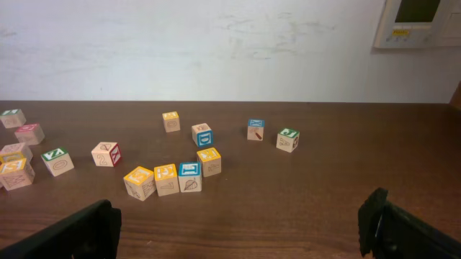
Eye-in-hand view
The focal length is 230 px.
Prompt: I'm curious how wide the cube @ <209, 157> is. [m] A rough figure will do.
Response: 0.03 meters

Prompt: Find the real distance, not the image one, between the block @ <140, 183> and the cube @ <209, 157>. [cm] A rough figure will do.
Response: 11 centimeters

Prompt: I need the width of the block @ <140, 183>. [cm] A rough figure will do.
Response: 5 centimeters

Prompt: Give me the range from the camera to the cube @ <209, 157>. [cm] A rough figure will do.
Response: 36 centimeters

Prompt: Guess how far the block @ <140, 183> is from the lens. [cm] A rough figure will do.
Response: 31 centimeters

